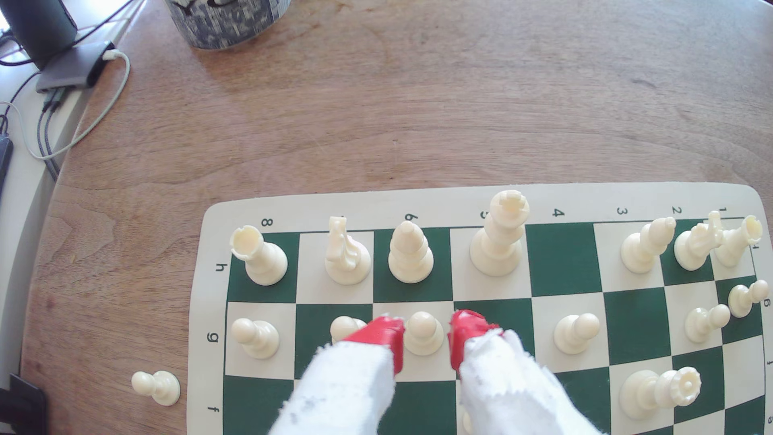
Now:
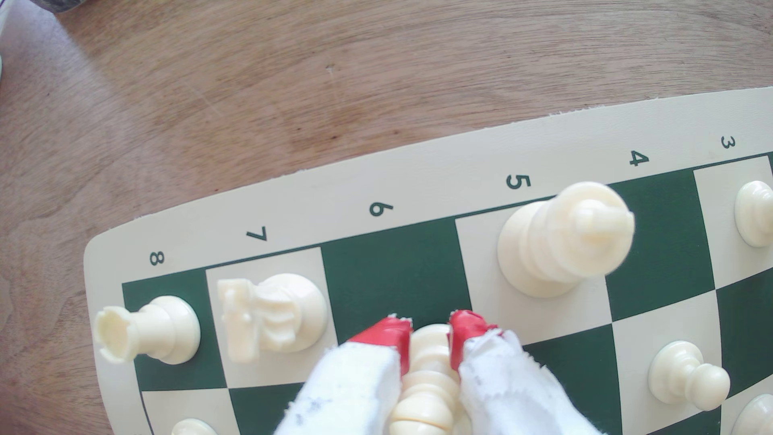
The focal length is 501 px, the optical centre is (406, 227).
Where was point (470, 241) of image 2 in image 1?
[456, 241]
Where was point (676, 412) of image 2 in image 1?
[574, 363]
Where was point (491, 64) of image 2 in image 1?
[483, 154]
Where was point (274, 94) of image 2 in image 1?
[361, 149]
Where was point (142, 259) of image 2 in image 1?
[255, 221]
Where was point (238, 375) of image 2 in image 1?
[306, 295]
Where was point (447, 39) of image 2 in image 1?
[462, 137]
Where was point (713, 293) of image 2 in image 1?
[600, 293]
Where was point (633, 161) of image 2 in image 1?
[554, 214]
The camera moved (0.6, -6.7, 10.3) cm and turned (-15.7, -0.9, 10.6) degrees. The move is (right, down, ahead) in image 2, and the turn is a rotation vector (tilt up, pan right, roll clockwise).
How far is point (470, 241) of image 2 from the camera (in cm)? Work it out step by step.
Same point in image 1: (456, 241)
Lens distortion: small
Corrected for the turn = (456, 241) rotated by (15.7, 0.9, -10.6) degrees = (455, 91)
Parallax in y = 91 - 241 = -150 px
Pixels from centre = 91 - 227 = -136 px
Depth = (focal length · move down - pixels from centre · move ahead) / parallax = (501 · (-6.7) - (-136) · 10.3) / (-150) = (-3356.7 - (-1400.8)) / (-150) = -1955.9 / (-150) = 13.0 cm
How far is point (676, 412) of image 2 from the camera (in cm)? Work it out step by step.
Same point in image 1: (574, 363)
Lens distortion: too large to triangulate
Estimated depth ≈ 11.8 cm
